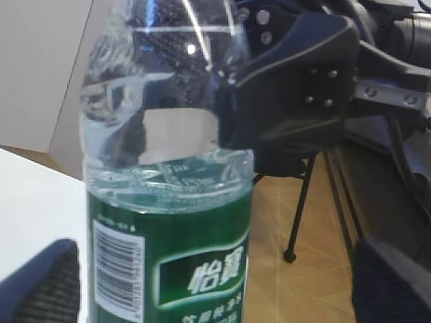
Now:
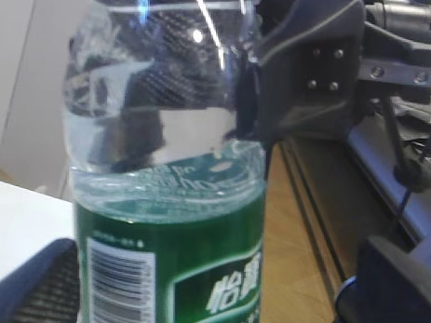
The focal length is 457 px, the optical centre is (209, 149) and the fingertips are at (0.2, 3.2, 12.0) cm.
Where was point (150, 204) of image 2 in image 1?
[144, 196]
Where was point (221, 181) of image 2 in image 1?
[208, 181]
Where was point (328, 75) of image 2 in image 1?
[323, 93]
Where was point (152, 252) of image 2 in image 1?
[142, 236]
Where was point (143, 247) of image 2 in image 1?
[135, 231]
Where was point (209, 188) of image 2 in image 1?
[197, 185]
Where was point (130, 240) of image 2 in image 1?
[125, 225]
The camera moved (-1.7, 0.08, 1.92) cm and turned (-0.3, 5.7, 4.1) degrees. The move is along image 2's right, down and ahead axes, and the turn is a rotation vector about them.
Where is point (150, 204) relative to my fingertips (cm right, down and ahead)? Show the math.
Same point in image 1: (144, 196)
Lens distortion: small
With the camera's turn undone = (144, 196) rotated by (0.3, -5.7, -4.1) degrees = (100, 201)
Disparity in x = 100 - 150 = -50 px
Pixels from centre = 100 - 209 = -109 px
Depth = (focal length * move right - pixels from centre * move ahead) / disparity = (457 * (-1.7) - (-109) * 1.92) / (-50) = (-776.9 - (-209.28)) / (-50) = -567.62 / (-50) = 11.4 cm
Right of the camera = (x - centre x) * depth / focal length = (150 - 209) * 11.4 / 457 = -1.5 cm
Down from the camera = (y - centre y) * depth / focal length = (204 - 149) * 11.4 / 457 = 1.4 cm
Offset = (right, down, depth) - fingertips = (-1.5, 1.4, 11.4) - (0.2, 3.2, 12.0) = (-1.7, -1.8, -0.6) cm
Between the fingers? no
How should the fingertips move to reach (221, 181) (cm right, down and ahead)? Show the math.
Same point in image 1: (208, 181)
Lens distortion: small
With the camera's turn undone = (208, 181) rotated by (0.3, -5.7, -4.1) degrees = (165, 180)
Disparity in x = 165 - 221 = -56 px
Pixels from centre = 165 - 209 = -44 px
Depth = (focal length * move right - pixels from centre * move ahead) / disparity = (457 * (-1.7) - (-44) * 1.92) / (-56) = (-776.9 - (-84.48)) / (-56) = -692.42 / (-56) = 12.4 cm
Right of the camera = (x - centre x) * depth / focal length = (221 - 209) * 12.4 / 457 = 0.3 cm
Down from the camera = (y - centre y) * depth / focal length = (181 - 149) * 12.4 / 457 = 0.9 cm
Offset = (right, down, depth) - fingertips = (0.3, 0.9, 12.4) - (0.2, 3.2, 12.0) = (0.1, -2.3, 0.4) cm
Between the fingers? no
